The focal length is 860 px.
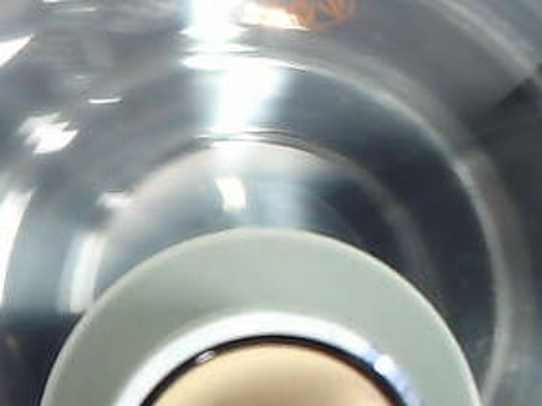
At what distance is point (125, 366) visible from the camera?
0.440 ft

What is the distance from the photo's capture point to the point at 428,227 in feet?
1.063

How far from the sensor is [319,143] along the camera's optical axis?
32.4 centimetres

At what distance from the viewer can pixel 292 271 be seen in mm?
136

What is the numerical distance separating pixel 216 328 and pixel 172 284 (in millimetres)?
22

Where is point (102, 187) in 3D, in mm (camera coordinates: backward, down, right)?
(-314, -5, -61)

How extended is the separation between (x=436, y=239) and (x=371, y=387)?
8.48 inches

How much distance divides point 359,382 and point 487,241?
209 millimetres

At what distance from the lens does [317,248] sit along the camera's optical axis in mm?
138

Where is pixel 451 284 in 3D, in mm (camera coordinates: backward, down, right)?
(-323, 31, 68)

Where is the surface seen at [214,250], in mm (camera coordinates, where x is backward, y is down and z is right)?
(-138, 8, -9)

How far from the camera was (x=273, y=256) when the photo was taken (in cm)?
13.7

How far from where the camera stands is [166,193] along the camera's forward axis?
32.1cm

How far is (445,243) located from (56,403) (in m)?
0.210

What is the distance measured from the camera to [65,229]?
30.9cm

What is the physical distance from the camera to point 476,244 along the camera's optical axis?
0.316 metres
